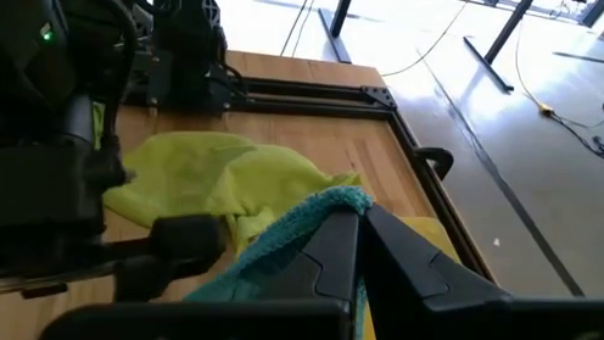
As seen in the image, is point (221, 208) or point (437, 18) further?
point (437, 18)

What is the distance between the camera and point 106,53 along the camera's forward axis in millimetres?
204

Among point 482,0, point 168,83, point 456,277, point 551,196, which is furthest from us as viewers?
point 482,0

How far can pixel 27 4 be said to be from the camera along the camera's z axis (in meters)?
0.176

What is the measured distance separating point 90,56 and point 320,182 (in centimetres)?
39.0

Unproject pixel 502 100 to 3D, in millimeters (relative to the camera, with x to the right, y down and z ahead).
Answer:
(1564, -541, 2991)

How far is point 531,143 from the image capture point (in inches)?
105.14

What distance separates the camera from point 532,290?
1774 mm

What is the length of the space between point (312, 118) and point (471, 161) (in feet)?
6.335

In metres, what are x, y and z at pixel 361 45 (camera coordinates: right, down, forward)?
(0.458, -0.960, 3.005)

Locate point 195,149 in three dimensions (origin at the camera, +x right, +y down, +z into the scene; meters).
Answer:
(-0.147, -0.029, 0.555)

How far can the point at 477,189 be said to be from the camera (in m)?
2.186

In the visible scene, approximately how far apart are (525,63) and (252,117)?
150.01 inches

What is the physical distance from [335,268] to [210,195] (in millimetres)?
438

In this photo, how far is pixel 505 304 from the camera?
38 mm

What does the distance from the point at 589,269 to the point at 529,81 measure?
2009 mm

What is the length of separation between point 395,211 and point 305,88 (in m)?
0.293

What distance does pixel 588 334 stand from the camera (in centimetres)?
3.4

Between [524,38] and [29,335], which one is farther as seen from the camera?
[524,38]

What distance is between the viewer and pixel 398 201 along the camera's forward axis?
0.618m

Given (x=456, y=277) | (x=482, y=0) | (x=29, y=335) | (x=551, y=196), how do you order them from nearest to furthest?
(x=456, y=277), (x=29, y=335), (x=551, y=196), (x=482, y=0)

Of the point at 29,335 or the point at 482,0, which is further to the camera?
the point at 482,0

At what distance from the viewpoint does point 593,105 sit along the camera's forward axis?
3.394m
